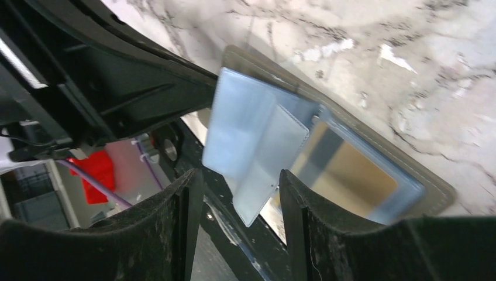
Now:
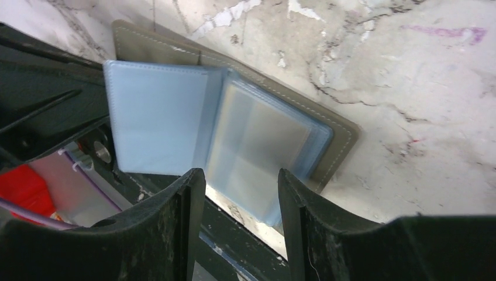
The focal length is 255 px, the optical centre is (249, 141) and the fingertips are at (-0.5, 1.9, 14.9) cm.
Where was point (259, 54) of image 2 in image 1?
[341, 91]
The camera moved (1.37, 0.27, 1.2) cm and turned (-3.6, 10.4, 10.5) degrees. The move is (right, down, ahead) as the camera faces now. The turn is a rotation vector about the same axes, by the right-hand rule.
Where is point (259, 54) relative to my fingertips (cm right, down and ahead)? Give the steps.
Same point in image 1: (341, 91)
Lens distortion: small
With the camera's turn undone = (341, 91) rotated by (3.6, -10.4, -10.5) degrees = (281, 65)
Disparity in x = 281 - 259 = 22 px
Pixels from centre = 281 - 249 = 32 px
Depth = (focal length * move right - pixels from centre * move ahead) / disparity = (255 * 1.37 - 32 * 1.2) / 22 = (349.35 - 38.4) / 22 = 310.95 / 22 = 14.1 cm
Right of the camera = (x - centre x) * depth / focal length = (259 - 249) * 14.1 / 255 = 0.6 cm
Down from the camera = (y - centre y) * depth / focal length = (54 - 141) * 14.1 / 255 = -4.8 cm
Offset = (right, down, depth) - fingertips = (0.6, -4.8, 14.1) - (-0.5, 1.9, 14.9) = (1.1, -6.7, -0.8) cm
Is that point where the fingertips would close? no
